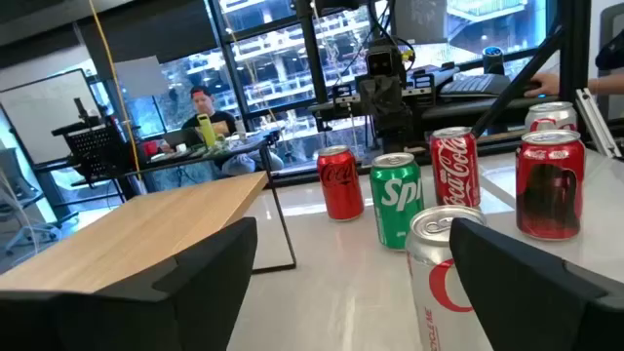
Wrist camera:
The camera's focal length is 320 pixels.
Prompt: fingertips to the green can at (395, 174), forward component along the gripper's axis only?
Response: 0.264 m

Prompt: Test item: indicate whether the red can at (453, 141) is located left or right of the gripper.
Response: Right

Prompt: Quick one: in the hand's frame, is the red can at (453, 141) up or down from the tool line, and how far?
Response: Down by 0.048 m

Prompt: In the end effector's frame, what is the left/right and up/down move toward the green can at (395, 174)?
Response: Right by 0.086 m; down by 0.069 m

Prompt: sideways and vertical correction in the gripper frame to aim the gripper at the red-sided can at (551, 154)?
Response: Right by 0.242 m; down by 0.035 m

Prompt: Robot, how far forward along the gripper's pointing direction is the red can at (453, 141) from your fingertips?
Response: 0.343 m

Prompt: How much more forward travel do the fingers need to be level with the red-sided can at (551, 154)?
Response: 0.228 m

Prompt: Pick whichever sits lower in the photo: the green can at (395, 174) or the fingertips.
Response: The fingertips

